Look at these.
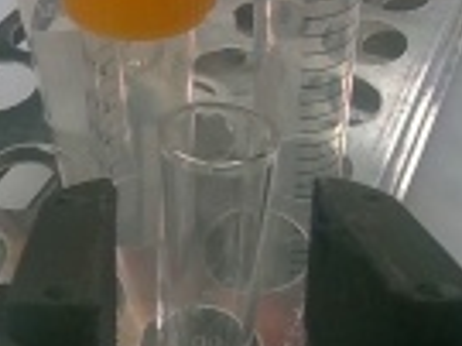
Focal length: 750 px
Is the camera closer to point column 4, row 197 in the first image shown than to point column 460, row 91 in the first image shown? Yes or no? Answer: Yes.
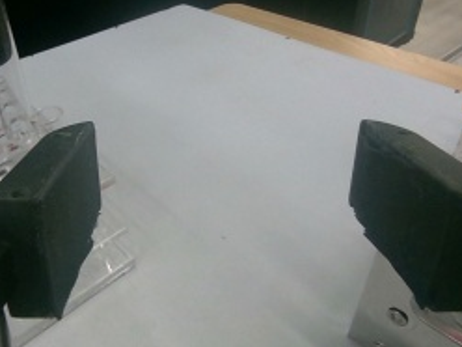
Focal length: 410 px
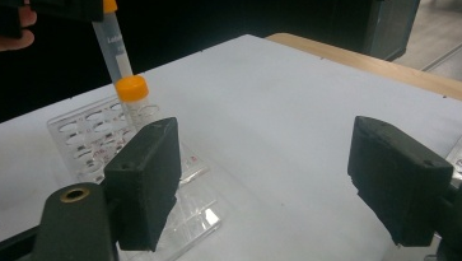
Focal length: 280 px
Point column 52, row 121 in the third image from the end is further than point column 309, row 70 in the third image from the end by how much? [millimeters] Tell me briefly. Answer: by 28 mm
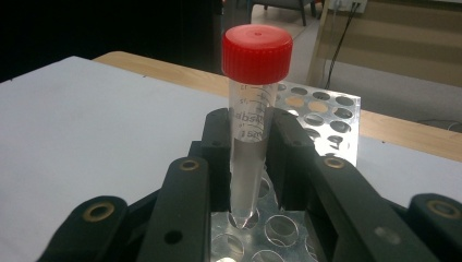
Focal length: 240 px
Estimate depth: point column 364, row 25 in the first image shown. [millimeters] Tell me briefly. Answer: About 183 mm from the camera.
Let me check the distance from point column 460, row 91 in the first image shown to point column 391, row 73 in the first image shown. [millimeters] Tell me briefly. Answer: Straight line: 133 mm.
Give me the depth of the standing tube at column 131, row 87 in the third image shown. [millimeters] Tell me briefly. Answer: Depth: 196 mm.
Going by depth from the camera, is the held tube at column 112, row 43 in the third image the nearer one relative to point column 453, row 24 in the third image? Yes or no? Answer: Yes.
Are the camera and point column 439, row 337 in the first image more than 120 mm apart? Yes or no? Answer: No.
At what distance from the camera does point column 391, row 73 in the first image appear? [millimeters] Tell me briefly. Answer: Approximately 169 mm.
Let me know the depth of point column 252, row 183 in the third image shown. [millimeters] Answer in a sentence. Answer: It's roughly 274 mm from the lens.
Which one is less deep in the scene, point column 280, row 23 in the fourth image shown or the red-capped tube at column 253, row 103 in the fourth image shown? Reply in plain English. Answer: Looks like the red-capped tube at column 253, row 103 in the fourth image shown.
